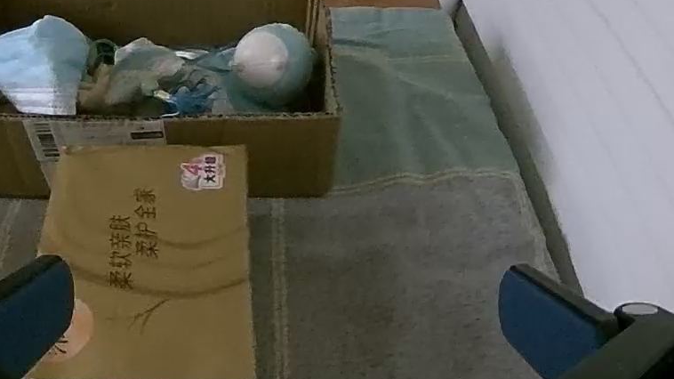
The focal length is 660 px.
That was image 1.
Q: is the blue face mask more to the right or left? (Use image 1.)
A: left
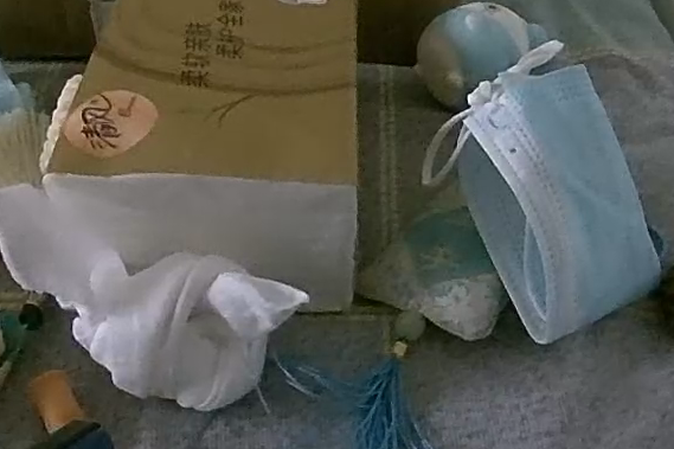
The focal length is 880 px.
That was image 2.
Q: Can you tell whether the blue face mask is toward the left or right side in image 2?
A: right
